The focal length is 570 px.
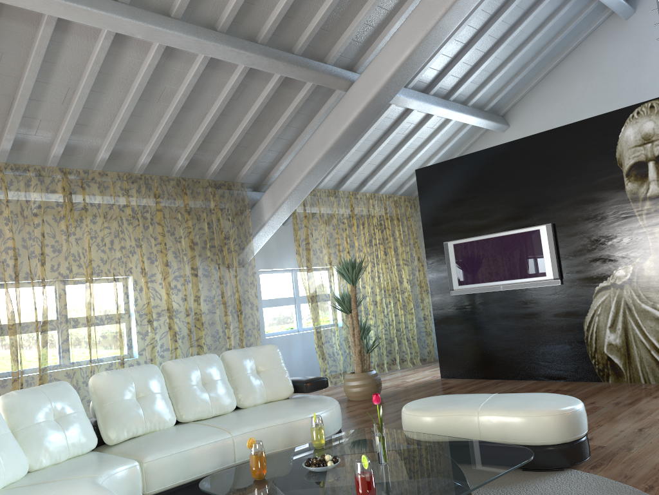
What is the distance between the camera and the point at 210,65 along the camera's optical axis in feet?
16.9

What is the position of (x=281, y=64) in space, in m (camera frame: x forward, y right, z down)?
(5.15, -0.43, -1.65)

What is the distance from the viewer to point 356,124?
19.3 feet

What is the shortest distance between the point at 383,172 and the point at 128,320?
5586 mm

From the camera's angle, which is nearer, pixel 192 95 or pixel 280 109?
pixel 192 95

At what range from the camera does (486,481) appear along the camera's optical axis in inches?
88.8

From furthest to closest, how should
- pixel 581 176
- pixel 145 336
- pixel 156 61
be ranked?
pixel 145 336 > pixel 581 176 > pixel 156 61

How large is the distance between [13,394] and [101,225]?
8.17 metres

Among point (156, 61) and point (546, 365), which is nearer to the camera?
point (156, 61)

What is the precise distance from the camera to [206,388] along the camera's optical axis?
385 cm

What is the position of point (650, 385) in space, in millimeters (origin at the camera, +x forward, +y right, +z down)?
(5212, 2936, 1261)

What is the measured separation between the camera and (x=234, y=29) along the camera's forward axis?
4.93m

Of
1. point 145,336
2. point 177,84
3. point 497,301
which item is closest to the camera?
point 177,84

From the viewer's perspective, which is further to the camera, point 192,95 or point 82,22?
point 192,95

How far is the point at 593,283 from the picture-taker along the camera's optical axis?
18.6 ft

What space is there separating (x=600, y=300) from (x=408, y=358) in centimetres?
1449

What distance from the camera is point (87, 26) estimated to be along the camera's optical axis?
4330 mm

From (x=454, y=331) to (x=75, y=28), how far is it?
500cm

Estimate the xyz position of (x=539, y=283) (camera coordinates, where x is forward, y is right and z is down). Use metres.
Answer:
(6.03, 2.22, 0.38)

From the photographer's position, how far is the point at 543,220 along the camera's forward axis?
6.02 metres

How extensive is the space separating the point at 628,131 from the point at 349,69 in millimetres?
2799

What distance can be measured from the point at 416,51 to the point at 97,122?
299cm

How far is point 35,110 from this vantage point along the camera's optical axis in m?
4.78
